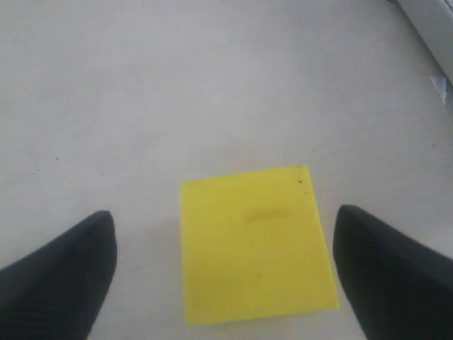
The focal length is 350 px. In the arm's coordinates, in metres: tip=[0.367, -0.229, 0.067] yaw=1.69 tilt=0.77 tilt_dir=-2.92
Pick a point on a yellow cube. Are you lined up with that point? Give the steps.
Yellow cube: at (255, 258)
Spot straight below the gripper: (235, 258)
Gap right in the picture ≈ 0.008 m
Gap up in the picture ≈ 0.000 m
Picture right, in the arm's axes = (cos(yaw), sin(yaw)) = (cos(1.69), sin(1.69)) = (-0.119, 0.993)
Picture up, in the arm's axes = (-sin(yaw), cos(yaw)) = (-0.993, -0.119)
Move = gap right × picture right + gap up × picture up = 0.008 × (-0.119, 0.993) + 0.000 × (-0.993, -0.119) = (-0.001, 0.008) m
Goal = tip + move = (0.367, -0.229) + (-0.001, 0.008) = (0.366, -0.221) m
Length of the move = √((-0.001)² + 0.008²) = 0.008 m
Lined up (within 0.02 m)? 0.008 < 0.02, so yes
